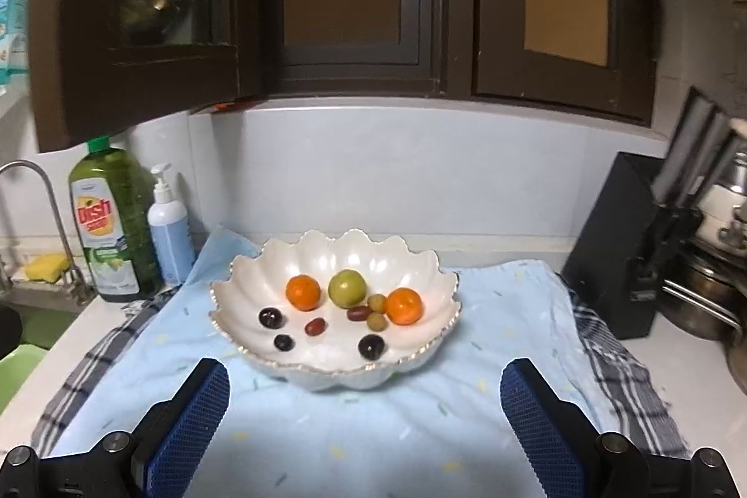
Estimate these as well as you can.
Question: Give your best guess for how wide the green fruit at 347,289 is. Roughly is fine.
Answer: 5 cm.

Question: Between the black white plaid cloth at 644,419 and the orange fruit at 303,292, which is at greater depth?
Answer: The orange fruit.

